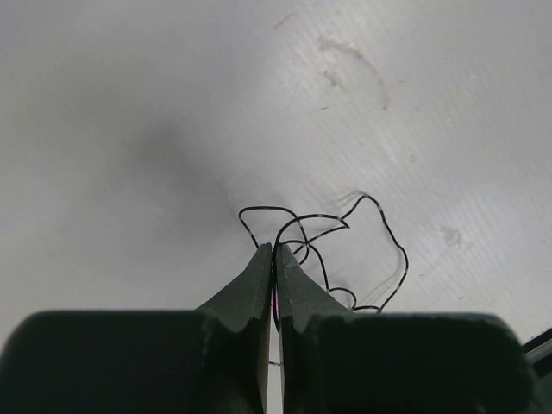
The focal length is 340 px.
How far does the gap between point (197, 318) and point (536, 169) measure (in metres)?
0.221

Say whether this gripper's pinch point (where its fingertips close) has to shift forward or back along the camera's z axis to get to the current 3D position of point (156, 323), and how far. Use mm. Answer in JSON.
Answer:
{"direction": "back", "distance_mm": 117}

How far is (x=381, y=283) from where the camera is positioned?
0.684 ft

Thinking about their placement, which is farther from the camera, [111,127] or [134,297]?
[134,297]

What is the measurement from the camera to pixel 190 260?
0.629 ft

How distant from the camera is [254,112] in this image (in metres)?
0.164

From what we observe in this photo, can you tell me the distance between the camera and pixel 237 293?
0.090 meters

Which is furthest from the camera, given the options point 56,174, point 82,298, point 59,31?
point 82,298

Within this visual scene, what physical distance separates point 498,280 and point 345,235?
11.0 centimetres

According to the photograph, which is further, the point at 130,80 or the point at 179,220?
the point at 179,220

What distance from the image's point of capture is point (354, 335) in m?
0.032

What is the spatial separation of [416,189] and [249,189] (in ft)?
0.301

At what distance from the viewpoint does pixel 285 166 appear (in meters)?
0.176

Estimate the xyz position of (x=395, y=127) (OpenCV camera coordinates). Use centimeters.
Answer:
(6.0, -4.4, 17.3)

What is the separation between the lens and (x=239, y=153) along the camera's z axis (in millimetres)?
171

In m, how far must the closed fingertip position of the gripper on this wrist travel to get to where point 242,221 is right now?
0.042

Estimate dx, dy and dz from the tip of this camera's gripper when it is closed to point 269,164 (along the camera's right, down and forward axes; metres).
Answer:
(-0.003, -0.042, 0.025)

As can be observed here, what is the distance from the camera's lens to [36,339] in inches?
1.25

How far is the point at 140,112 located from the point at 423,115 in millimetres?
140

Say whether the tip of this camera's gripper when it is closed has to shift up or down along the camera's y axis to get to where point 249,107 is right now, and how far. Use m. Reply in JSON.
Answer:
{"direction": "up", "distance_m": 0.068}

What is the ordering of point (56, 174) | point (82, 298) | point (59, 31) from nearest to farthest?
point (59, 31), point (56, 174), point (82, 298)

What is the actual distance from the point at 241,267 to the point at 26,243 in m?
0.117

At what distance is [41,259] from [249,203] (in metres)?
0.119

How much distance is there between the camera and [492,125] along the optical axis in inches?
6.97

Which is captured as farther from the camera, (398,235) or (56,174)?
(398,235)

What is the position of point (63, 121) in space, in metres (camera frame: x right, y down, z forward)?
(-0.102, -0.043, 0.158)

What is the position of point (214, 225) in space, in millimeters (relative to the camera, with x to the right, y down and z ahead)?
(-35, 7, 185)
